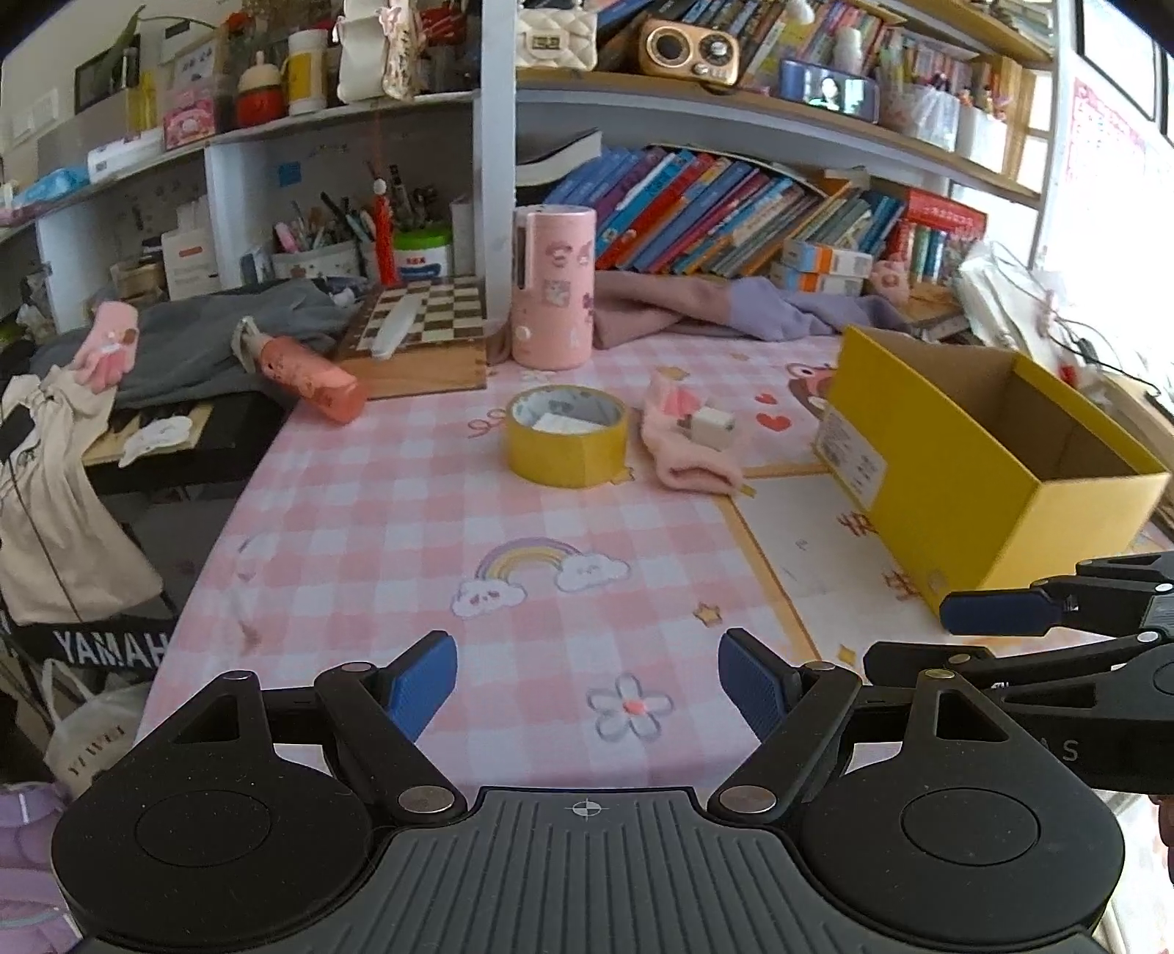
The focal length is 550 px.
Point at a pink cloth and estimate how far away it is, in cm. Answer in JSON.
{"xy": [687, 465], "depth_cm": 37.4}
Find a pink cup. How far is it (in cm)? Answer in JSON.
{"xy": [552, 312], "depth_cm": 50.2}
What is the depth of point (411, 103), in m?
0.53
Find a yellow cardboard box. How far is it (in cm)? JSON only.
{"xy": [984, 472], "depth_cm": 24.9}
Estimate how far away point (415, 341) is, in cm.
47.7
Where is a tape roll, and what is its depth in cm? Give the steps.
Position in the image: (564, 435)
Opposite edges: (504, 437), (626, 437)
Apparent size = 626 - 504 = 122 px
Physical size ~ 8.6 cm
Distance = focal length * physical size / apparent size = 550 * 8.6 / 122 = 38.8 cm
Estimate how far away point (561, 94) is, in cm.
59.4
